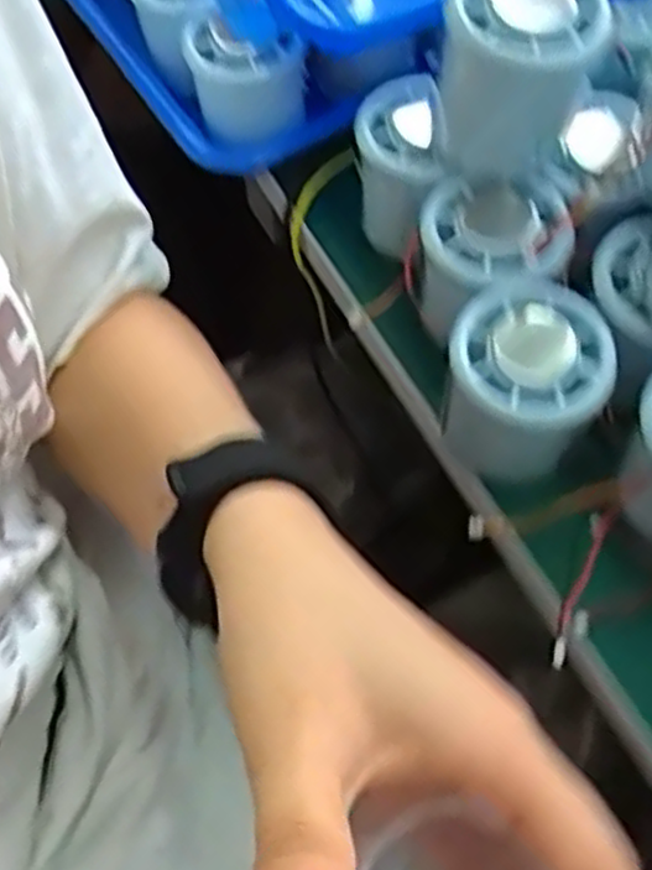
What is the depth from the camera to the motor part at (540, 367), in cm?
33.7
